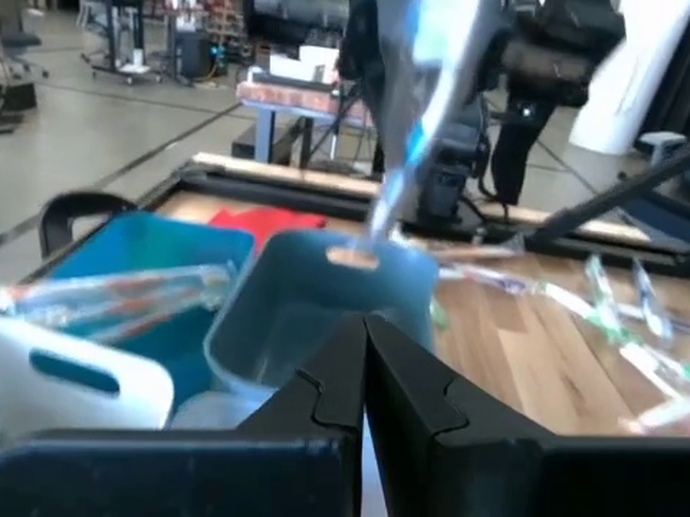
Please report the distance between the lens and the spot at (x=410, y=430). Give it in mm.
It's 69 millimeters away.
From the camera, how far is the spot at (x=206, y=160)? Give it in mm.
The depth is 752 millimeters.
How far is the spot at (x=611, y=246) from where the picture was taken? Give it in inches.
26 inches from the camera.
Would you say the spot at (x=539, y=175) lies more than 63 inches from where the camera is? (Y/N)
Y
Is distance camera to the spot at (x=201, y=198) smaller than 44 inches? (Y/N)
Y
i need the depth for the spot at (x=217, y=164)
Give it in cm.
Roughly 72 centimeters from the viewpoint.
